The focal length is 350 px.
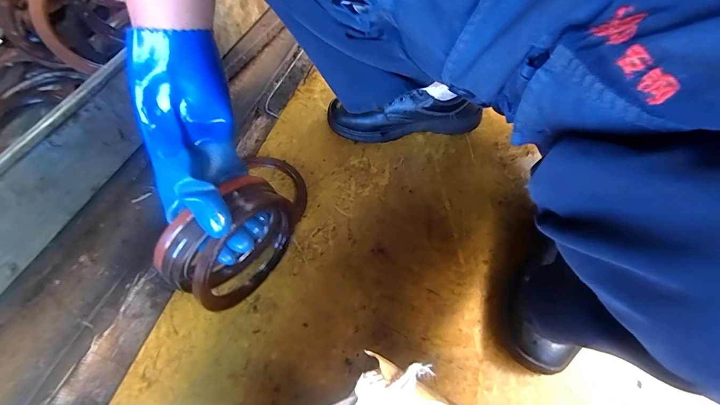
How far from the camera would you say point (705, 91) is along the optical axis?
0.409ft

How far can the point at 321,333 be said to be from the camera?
465 millimetres

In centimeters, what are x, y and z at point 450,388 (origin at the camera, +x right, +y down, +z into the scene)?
(11.4, 23.3, 43.5)

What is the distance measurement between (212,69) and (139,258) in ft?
1.082

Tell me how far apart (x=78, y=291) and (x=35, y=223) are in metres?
0.168

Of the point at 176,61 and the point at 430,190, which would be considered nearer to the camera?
the point at 176,61

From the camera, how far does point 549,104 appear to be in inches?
7.34

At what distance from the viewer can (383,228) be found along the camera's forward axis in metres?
0.535

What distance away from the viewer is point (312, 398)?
44.8 centimetres

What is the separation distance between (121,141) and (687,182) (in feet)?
1.618

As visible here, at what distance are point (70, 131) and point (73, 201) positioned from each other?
7.7cm

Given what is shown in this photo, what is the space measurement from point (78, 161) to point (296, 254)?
27.9 cm

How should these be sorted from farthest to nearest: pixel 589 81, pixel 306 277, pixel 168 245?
pixel 306 277 → pixel 168 245 → pixel 589 81

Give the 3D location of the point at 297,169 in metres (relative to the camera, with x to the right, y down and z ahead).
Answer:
(-0.105, -0.056, 0.582)

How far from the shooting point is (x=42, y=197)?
1.168 ft

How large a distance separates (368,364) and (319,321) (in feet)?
0.278

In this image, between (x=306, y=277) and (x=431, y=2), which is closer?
(x=431, y=2)

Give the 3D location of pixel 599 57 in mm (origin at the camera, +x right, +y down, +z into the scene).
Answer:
(108, -66, 157)

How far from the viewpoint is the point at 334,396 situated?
0.447 m

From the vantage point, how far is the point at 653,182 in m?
0.132

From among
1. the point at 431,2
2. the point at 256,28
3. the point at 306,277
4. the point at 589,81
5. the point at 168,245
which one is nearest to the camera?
the point at 589,81

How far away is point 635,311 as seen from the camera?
0.505 ft

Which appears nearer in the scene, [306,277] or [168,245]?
[168,245]
